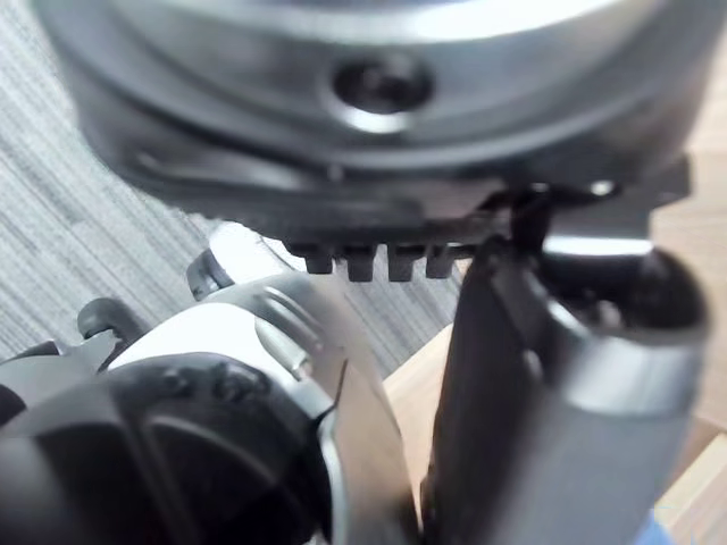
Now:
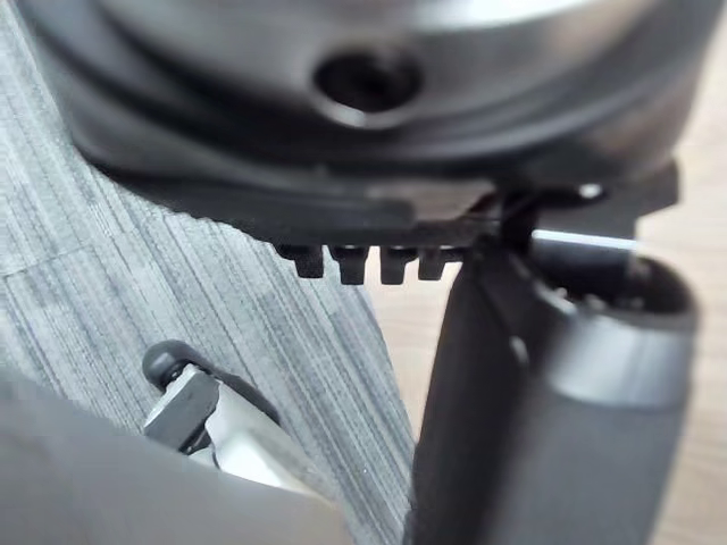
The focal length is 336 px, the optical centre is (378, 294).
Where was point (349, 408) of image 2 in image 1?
hidden
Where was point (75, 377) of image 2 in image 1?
hidden
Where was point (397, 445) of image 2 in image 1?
hidden
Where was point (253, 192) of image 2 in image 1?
on the gripper
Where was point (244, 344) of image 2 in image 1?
hidden
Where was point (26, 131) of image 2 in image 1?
out of view
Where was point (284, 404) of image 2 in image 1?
hidden
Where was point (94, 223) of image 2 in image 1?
hidden
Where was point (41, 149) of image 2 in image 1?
out of view
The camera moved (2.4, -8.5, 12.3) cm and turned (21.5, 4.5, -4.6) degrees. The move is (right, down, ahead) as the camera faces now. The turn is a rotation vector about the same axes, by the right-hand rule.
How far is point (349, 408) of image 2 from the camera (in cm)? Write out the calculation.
Same point in image 1: hidden, so can't triangulate
Estimated depth ≈ 50.6 cm
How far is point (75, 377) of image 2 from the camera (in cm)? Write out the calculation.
Same point in image 1: hidden, so can't triangulate
Estimated depth ≈ 40.7 cm
